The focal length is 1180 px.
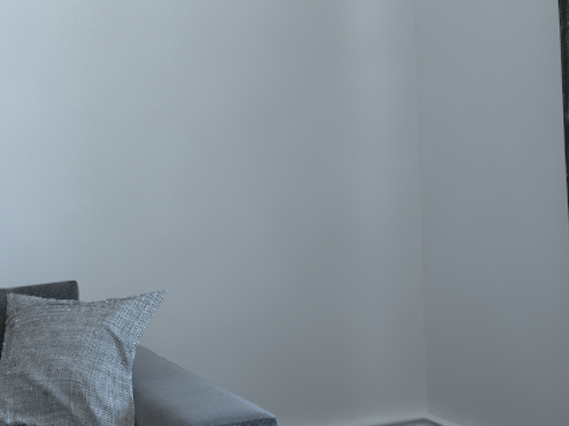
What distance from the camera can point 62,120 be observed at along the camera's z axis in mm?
3631

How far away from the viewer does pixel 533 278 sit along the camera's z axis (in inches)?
141

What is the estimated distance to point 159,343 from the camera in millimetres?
3802

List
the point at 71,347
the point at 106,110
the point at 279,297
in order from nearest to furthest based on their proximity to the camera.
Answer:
the point at 71,347
the point at 106,110
the point at 279,297

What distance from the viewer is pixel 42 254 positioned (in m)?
3.63

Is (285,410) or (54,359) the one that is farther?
(285,410)

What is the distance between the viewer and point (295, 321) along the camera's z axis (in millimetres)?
3992

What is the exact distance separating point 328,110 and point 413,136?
342mm

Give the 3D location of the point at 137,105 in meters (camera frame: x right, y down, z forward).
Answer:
(-0.46, -0.34, 3.73)

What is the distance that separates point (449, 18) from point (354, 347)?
116 cm

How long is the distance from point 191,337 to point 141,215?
0.43 m

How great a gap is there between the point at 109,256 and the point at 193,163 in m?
0.39

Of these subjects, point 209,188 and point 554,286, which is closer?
point 554,286

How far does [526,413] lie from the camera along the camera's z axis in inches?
145

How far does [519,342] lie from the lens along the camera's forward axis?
12.1 feet

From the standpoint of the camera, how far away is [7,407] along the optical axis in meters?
3.01

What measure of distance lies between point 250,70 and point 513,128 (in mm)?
877

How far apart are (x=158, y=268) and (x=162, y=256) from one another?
0.04m

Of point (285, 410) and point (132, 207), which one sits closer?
point (132, 207)

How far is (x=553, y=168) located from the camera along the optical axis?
11.3 feet

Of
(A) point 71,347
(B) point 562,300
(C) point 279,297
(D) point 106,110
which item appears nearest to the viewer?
(A) point 71,347

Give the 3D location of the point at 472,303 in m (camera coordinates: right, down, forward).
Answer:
(0.61, 0.29, 3.90)

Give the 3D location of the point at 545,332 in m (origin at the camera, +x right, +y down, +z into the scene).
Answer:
(0.77, 0.35, 3.55)
